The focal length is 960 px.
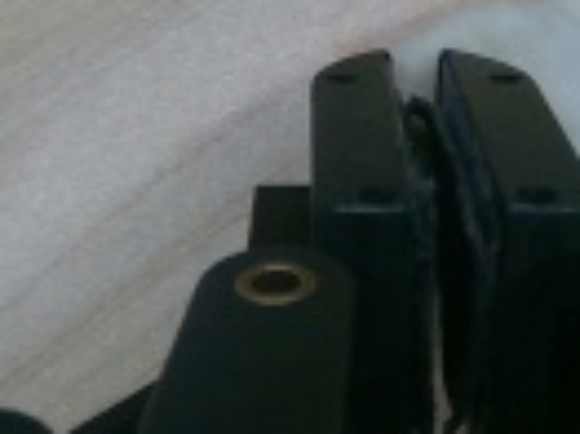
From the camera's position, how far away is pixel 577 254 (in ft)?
0.26

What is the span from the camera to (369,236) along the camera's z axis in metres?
0.08

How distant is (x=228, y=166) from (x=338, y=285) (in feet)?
0.14

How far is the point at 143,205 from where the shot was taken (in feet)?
0.38

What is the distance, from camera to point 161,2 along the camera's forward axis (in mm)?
120

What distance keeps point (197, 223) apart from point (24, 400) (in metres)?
0.03

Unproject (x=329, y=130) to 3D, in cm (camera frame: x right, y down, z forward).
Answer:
(0.4, -0.8, 9.1)

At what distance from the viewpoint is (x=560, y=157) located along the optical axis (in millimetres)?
85

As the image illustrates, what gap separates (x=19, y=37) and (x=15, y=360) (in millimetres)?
39

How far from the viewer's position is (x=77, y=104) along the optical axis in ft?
0.39

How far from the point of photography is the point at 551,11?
117 millimetres

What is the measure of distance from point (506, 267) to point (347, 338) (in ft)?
0.06

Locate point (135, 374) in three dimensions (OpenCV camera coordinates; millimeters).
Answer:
(-17, 17, 110)

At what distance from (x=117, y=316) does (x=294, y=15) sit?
0.04 metres

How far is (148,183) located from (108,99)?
0.47 inches

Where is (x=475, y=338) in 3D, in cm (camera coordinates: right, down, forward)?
(1.6, 1.0, 8.3)

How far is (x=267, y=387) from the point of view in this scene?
0.215 ft

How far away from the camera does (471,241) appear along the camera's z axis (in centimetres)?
8.6
